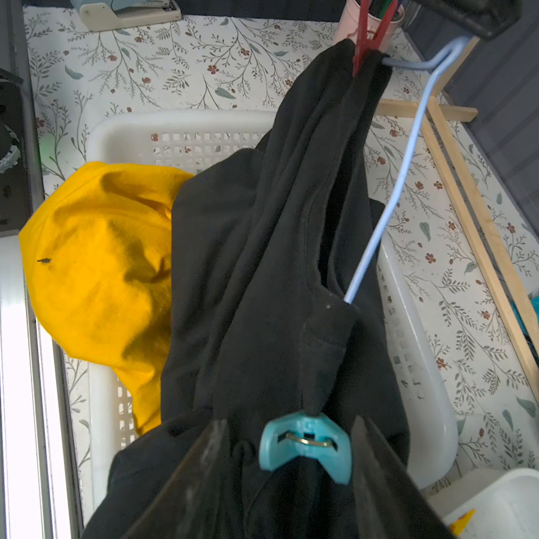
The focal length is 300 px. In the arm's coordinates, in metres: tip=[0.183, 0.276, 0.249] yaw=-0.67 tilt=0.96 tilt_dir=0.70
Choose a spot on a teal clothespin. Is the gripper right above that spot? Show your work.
Teal clothespin: at (303, 440)
Spot straight below the gripper: (276, 435)
Offset right in the picture ≈ 0.012 m
Offset up in the picture ≈ -0.002 m
Picture right, in the arm's axes = (cos(yaw), sin(yaw)) = (cos(-0.67), sin(-0.67)) = (0.784, -0.621)
Picture up, in the arm's axes = (-sin(yaw), cos(yaw)) = (0.621, 0.784)
Move = offset right × picture right + offset up × picture up = 0.012 × (0.784, -0.621) + (-0.002) × (0.621, 0.784) = (0.008, -0.009) m
New position = tip + move = (0.183, 0.276) + (0.008, -0.009) = (0.191, 0.267) m
Distance to move = √(0.008² + (-0.009)²) = 0.012 m
Lined up (within 0.02 m)? 0.012 < 0.02, so yes
